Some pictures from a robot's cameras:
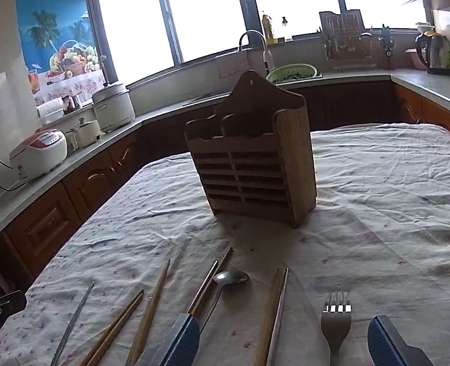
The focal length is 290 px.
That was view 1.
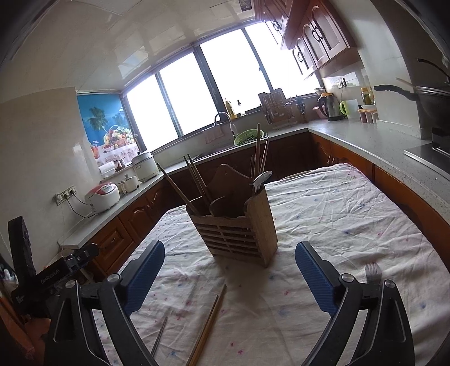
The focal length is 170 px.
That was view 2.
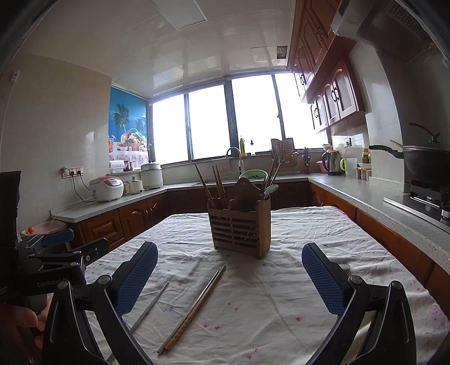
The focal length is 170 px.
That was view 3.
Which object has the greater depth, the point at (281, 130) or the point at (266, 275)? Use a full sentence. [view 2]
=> Of the point at (281, 130) and the point at (266, 275), the one farther from the camera is the point at (281, 130).
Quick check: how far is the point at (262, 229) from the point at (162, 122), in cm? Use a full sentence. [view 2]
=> The straight-line distance between the point at (262, 229) and the point at (162, 122) is 242.2 centimeters.
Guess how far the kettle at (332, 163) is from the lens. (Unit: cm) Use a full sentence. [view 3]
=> Along the camera's viewing axis, the kettle at (332, 163) is 141.4 centimeters out.
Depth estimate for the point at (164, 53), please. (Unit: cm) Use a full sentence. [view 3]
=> The camera sees the point at (164, 53) at a depth of 130.9 centimeters.
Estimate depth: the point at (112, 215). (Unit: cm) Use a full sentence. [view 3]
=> The picture puts the point at (112, 215) at a depth of 106.1 centimeters.
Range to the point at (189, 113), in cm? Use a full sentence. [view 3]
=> Relative to the camera, the point at (189, 113) sits at a depth of 238.1 centimeters.
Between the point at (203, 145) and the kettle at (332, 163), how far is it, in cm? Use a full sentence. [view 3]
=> From the kettle at (332, 163) to the point at (203, 145) it is 173.4 centimeters.
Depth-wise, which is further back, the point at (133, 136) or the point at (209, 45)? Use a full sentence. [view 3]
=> Of the two, the point at (133, 136) and the point at (209, 45), the farther is the point at (133, 136).
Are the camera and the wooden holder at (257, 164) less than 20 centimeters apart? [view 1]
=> nope
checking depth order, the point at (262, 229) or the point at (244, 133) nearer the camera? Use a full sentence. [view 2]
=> Comparing the point at (262, 229) with the point at (244, 133), the nearer to the camera is the point at (262, 229).
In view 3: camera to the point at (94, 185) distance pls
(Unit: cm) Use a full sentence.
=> From the lens, the point at (94, 185) is about 117.6 centimeters away.
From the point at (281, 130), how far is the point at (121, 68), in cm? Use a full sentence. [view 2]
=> The direct distance between the point at (281, 130) and the point at (121, 68) works out to 209.2 centimeters.
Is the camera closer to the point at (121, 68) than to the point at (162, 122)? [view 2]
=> yep
